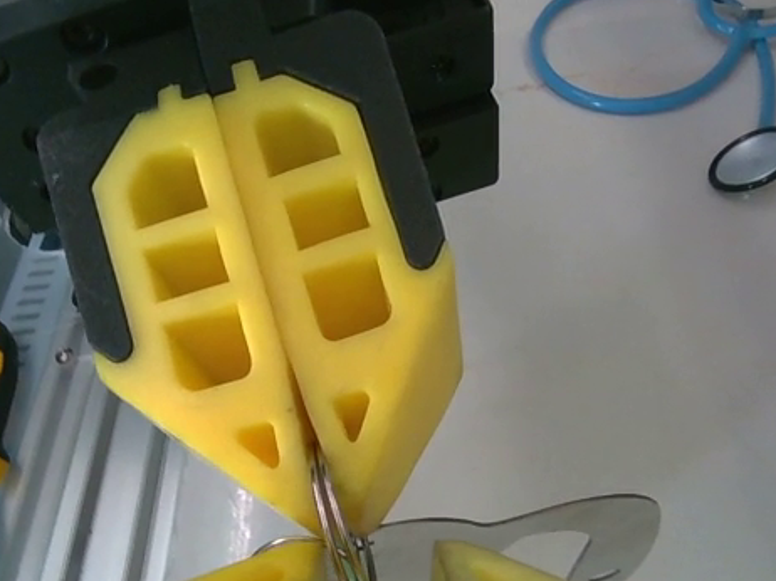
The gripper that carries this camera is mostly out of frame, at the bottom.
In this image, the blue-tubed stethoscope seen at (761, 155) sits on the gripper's right.
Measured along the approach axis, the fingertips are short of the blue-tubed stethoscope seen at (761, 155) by 0.286 m.
